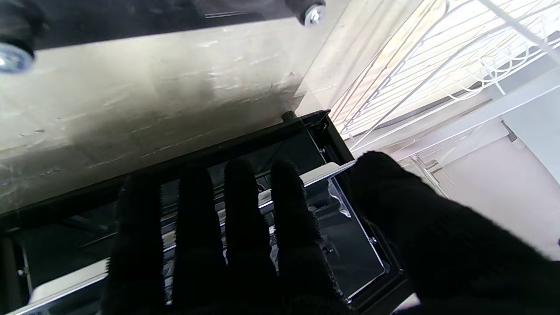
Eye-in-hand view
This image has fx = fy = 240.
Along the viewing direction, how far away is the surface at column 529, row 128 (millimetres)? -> 686 mm
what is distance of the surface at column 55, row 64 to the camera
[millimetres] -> 101 mm
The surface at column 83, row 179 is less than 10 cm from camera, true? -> No
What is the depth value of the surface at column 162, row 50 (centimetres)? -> 11.9 cm
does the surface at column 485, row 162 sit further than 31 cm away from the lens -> Yes
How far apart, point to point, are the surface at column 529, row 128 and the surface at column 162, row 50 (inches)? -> 39.0 in
